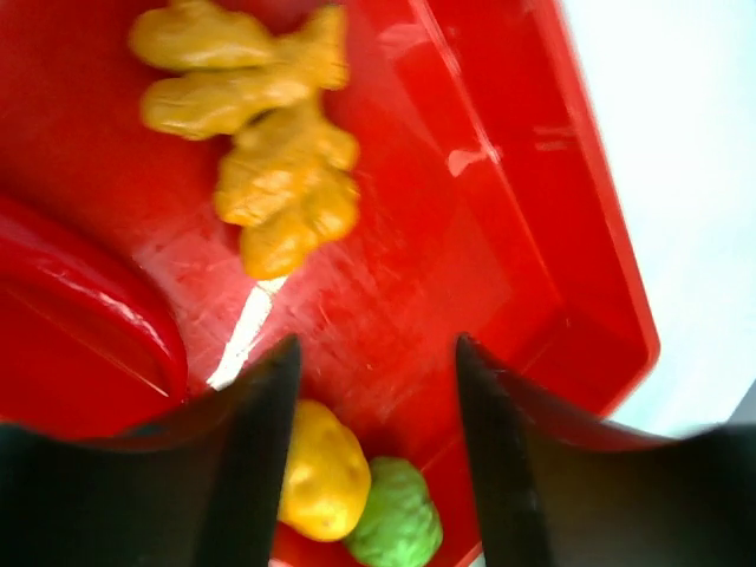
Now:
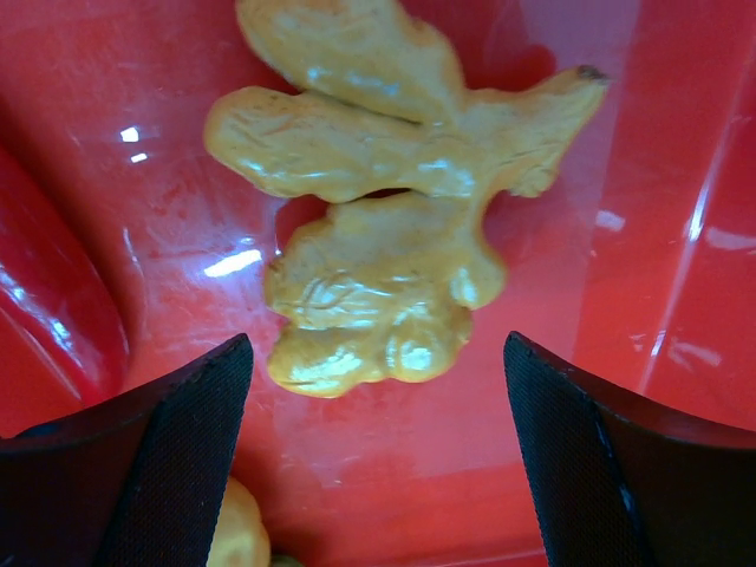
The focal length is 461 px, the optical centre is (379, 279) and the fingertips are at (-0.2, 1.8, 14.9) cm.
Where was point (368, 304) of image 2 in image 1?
[283, 184]
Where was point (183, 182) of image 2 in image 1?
[151, 187]
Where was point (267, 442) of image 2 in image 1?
[305, 361]
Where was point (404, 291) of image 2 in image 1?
[299, 166]
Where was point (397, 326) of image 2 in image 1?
[308, 195]
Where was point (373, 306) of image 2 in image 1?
[287, 184]
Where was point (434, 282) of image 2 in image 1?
[314, 155]
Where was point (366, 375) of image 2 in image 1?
[307, 240]
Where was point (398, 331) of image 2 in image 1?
[311, 198]
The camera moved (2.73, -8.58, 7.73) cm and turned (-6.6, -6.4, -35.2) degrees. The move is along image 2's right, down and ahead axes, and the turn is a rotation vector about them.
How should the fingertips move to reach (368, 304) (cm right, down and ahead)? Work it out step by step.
Match in image 1: (283, 184)
Lens distortion: small
Without the rotation = (283, 184) rotated by (6.6, 6.4, 35.2) degrees = (420, 107)
Shift in y = 107 - 304 = -197 px
Pixels from centre = 107 - 279 = -172 px
Depth = (focal length * move down - pixels from centre * move ahead) / shift = (461 * (-8.58) - (-172) * 7.73) / (-197) = (-3955.38 - (-1329.56)) / (-197) = -2625.82 / (-197) = 13.3 cm
Right of the camera = (x - centre x) * depth / focal length = (368 - 379) * 13.3 / 461 = -0.3 cm
Down from the camera = (y - centre y) * depth / focal length = (304 - 279) * 13.3 / 461 = 0.7 cm
Offset = (right, down, depth) - fingertips = (-0.3, 0.7, 13.3) - (-0.2, 1.8, 14.9) = (-0.1, -1.1, -1.6) cm
Between the fingers? no
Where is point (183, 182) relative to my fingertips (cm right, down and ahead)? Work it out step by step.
Match in image 1: (151, 187)
Lens distortion: small
Without the rotation = (151, 187) rotated by (6.6, 6.4, 35.2) degrees = (310, 36)
Shift in y = 36 - 182 = -146 px
Pixels from centre = 36 - 279 = -243 px
Depth = (focal length * move down - pixels from centre * move ahead) / shift = (461 * (-8.58) - (-243) * 7.73) / (-146) = (-3955.38 - (-1878.39)) / (-146) = -2076.99 / (-146) = 14.2 cm
Right of the camera = (x - centre x) * depth / focal length = (183 - 379) * 14.2 / 461 = -6.0 cm
Down from the camera = (y - centre y) * depth / focal length = (182 - 279) * 14.2 / 461 = -3.0 cm
Offset = (right, down, depth) - fingertips = (-6.0, -3.0, 14.2) - (-0.2, 1.8, 14.9) = (-5.8, -4.8, -0.7) cm
Between the fingers? no
